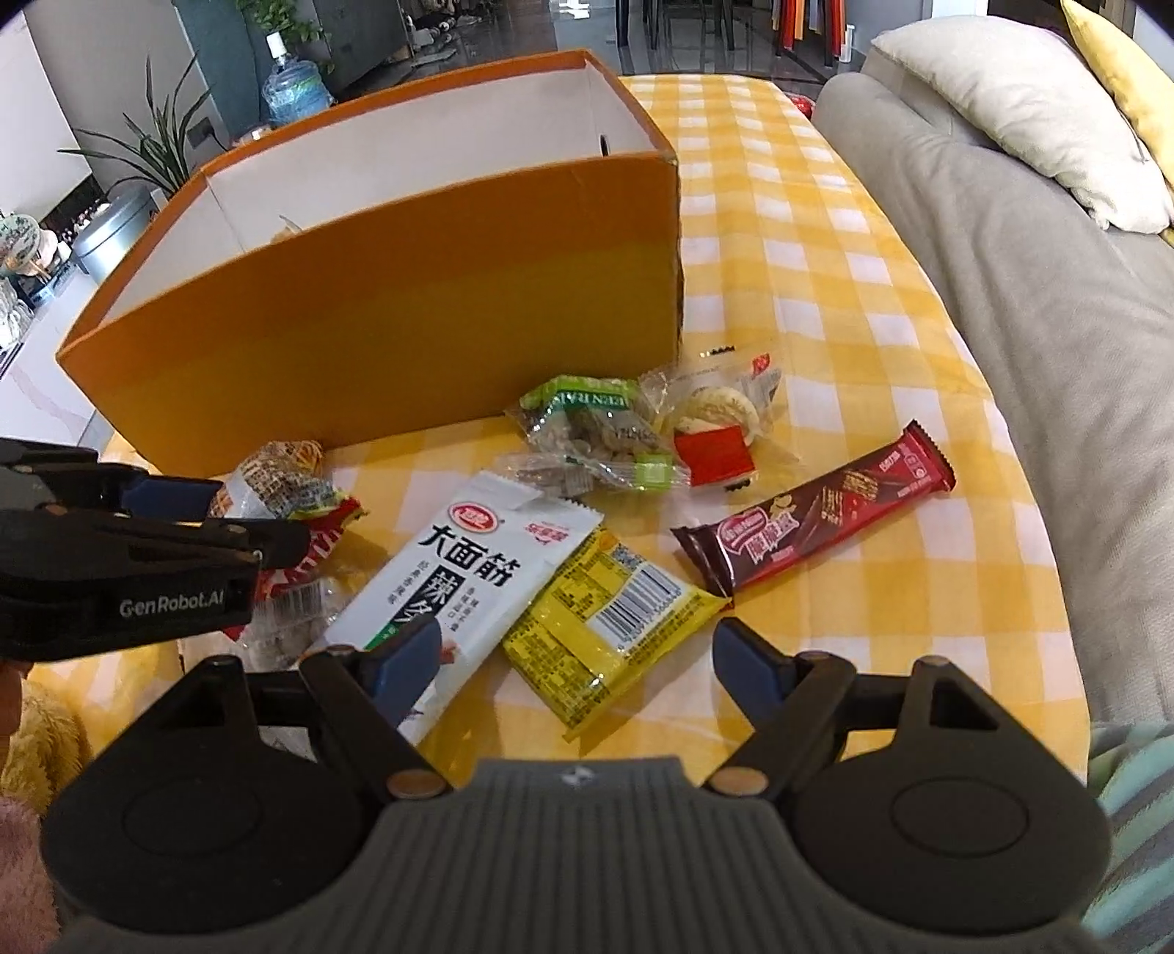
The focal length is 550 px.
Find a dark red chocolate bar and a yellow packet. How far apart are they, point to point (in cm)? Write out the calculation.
Dark red chocolate bar: pixel (780, 531), depth: about 19.0 cm
Yellow packet: pixel (609, 614), depth: about 17.7 cm
Difference in the image plane: about 6.8 cm
Depth difference = 19.0 - 17.7 = 1.3 cm
Straight-line distance = sqrt(difference in the image plane^2 + depth difference^2) = sqrt(6.8^2 + 1.3^2) = 6.9 cm
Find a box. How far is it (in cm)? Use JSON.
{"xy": [486, 220], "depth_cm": 17.1}
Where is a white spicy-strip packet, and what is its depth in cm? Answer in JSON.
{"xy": [495, 544], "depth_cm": 19.9}
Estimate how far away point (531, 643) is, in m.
0.179
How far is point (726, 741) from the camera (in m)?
0.167
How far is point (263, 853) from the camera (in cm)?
4.0
